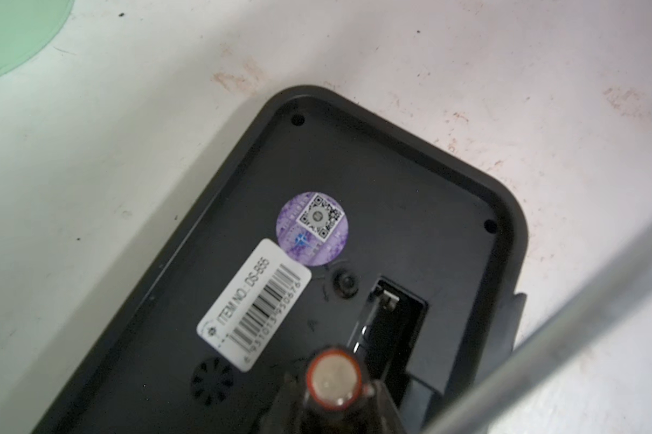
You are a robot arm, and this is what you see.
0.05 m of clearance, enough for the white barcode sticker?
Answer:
yes
